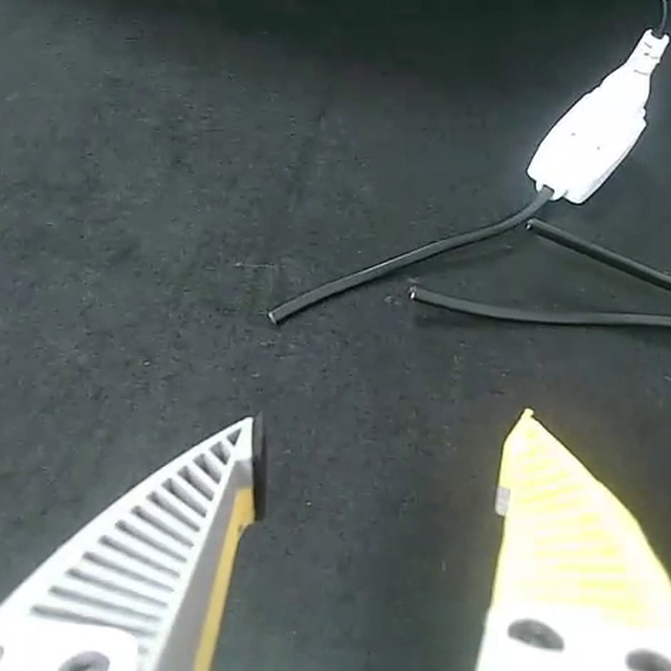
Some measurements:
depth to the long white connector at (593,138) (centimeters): 26.4
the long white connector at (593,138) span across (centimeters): 2.8
